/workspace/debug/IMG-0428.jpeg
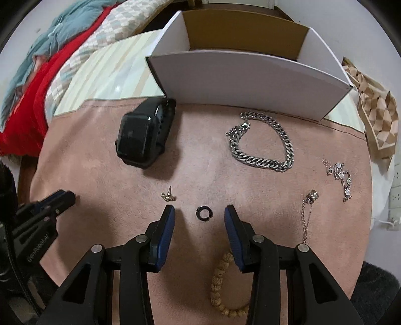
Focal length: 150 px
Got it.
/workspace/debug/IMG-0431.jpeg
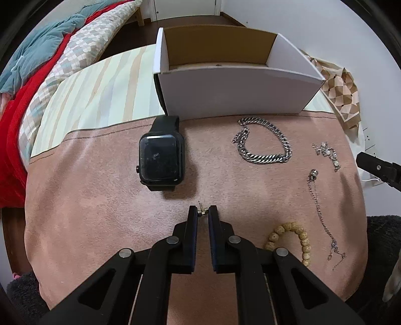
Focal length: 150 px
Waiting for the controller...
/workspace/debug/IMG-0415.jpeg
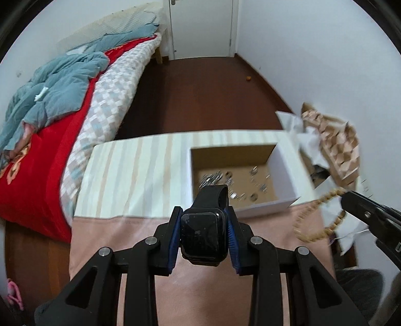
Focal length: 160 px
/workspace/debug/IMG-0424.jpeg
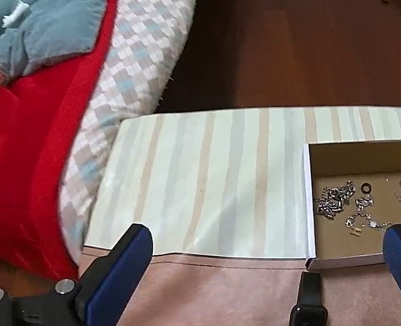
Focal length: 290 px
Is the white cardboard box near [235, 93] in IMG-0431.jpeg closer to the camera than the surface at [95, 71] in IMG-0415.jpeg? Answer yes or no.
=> yes
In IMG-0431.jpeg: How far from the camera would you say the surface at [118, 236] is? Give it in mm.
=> 124 mm
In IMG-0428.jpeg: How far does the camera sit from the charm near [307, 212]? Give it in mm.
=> 117 mm
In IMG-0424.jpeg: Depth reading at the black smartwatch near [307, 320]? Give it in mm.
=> 212 mm
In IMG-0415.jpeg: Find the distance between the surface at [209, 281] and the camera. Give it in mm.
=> 212 mm
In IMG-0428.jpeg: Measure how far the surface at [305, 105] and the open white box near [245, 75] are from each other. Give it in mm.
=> 72 mm
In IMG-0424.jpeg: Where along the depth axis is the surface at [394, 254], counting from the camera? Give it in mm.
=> 85 mm
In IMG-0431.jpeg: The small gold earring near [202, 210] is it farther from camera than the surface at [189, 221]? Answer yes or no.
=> yes
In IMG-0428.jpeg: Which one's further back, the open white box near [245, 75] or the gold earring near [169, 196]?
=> the gold earring
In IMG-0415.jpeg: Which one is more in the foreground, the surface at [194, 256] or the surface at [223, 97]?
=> the surface at [194, 256]
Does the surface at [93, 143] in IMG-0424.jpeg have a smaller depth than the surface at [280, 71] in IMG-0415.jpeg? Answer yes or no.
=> yes
